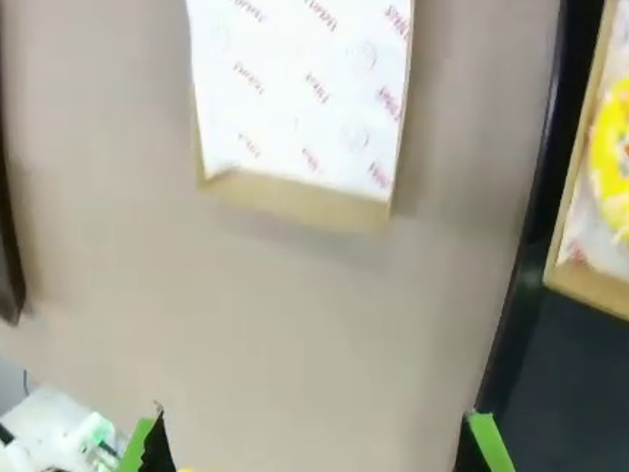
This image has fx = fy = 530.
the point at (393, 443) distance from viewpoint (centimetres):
36
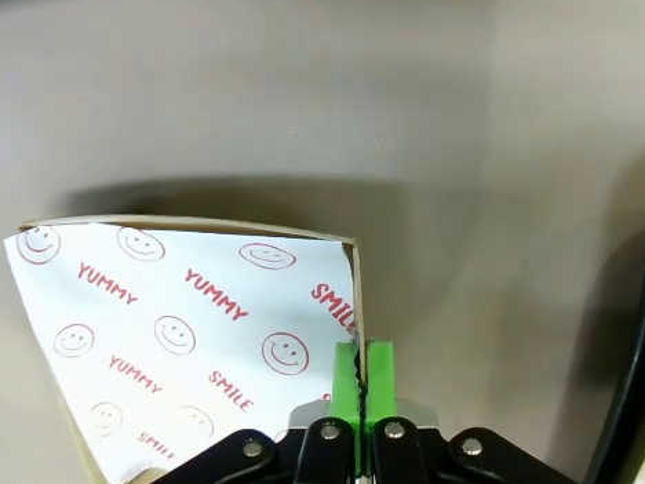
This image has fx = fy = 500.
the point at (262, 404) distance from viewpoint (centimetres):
17
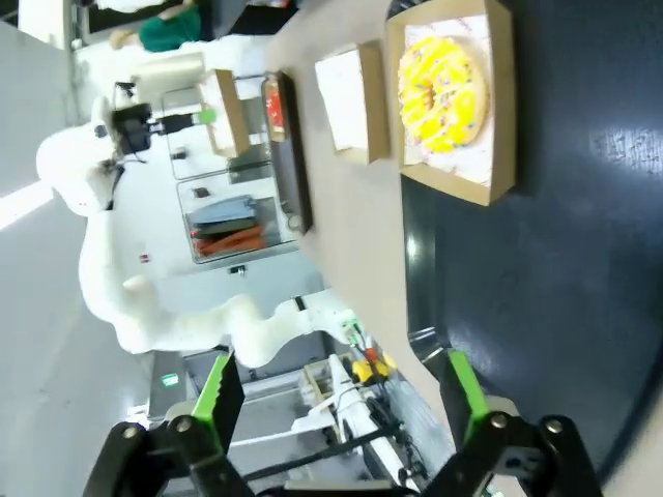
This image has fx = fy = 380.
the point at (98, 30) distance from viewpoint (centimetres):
285
